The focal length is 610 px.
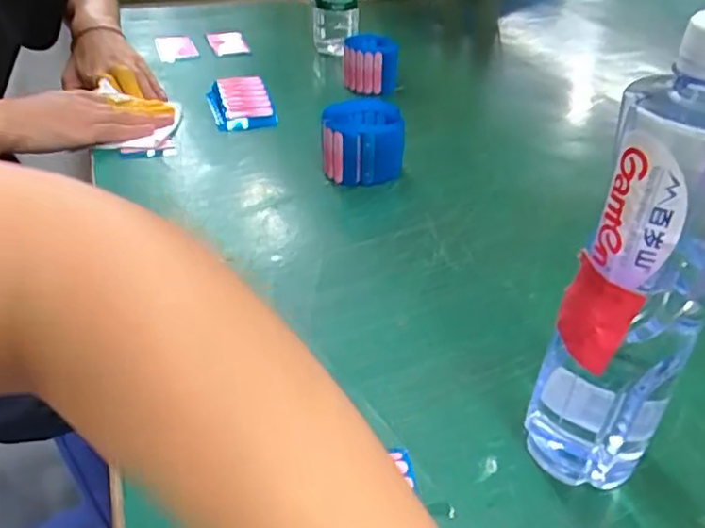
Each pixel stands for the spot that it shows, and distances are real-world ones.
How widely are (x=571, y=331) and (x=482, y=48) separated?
1.33 m

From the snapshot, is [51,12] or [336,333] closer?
[336,333]

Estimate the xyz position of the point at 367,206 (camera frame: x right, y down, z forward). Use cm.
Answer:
(1.4, -5.3, 56.0)

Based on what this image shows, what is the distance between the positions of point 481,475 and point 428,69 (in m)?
1.25

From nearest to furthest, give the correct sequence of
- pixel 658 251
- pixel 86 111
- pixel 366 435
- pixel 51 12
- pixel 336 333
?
pixel 366 435 < pixel 658 251 < pixel 336 333 < pixel 86 111 < pixel 51 12

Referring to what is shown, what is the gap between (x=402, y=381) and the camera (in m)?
0.38

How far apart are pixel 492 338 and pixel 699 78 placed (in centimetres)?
23.2

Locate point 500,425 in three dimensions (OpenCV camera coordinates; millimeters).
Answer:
(86, 94, 354)

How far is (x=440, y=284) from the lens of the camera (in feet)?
1.53

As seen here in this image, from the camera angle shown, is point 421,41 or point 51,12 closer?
point 51,12

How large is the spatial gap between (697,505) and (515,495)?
94 mm

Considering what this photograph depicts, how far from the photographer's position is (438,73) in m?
1.46

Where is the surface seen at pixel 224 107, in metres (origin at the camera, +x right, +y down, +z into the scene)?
(-0.147, -0.179, 0.697)

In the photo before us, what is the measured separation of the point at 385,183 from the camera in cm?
58.7

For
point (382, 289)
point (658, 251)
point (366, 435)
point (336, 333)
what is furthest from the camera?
point (382, 289)

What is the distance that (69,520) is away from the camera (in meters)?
0.91

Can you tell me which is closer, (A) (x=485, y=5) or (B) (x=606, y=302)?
(B) (x=606, y=302)

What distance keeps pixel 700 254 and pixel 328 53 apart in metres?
0.77

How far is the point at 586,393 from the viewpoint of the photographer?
1.067 feet

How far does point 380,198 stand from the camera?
0.57 meters

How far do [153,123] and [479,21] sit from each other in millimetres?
983

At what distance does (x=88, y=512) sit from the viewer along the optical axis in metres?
0.92

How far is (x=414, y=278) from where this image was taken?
0.47 m
